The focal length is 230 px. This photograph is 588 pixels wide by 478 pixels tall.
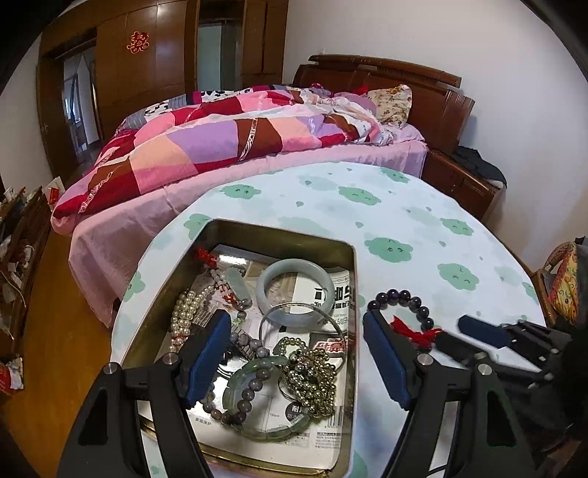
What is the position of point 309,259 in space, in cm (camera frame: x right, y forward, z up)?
(1.4, 23.2, -0.6)

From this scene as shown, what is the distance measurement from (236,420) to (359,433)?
94 millimetres

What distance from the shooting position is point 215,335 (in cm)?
9.1

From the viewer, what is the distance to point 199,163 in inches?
26.17

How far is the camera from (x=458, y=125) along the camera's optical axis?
3.358 ft

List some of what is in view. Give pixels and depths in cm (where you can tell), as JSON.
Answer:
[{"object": "pale jade bangle", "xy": [296, 286]}, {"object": "pearl bracelet", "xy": [181, 318]}, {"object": "green bangle", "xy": [264, 401]}, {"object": "patchwork quilt", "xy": [235, 135], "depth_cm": 71.8}, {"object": "metal tin", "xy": [351, 264]}]

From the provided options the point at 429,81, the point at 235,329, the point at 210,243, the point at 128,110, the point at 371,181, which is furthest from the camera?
the point at 128,110

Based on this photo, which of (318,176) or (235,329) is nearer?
(235,329)

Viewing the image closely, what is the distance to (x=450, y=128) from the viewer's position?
1074 millimetres

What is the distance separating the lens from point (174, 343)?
14.7cm

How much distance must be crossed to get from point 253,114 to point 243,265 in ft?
3.000

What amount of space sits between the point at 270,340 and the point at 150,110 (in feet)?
6.125

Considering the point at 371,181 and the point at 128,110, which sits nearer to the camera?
the point at 371,181

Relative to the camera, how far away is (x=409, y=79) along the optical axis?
1.177 m

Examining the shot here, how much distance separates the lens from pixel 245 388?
122mm

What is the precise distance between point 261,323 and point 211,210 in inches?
7.38

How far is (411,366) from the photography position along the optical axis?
6.9cm

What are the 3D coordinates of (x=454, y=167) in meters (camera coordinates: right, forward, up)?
(0.980, 1.077, 0.531)
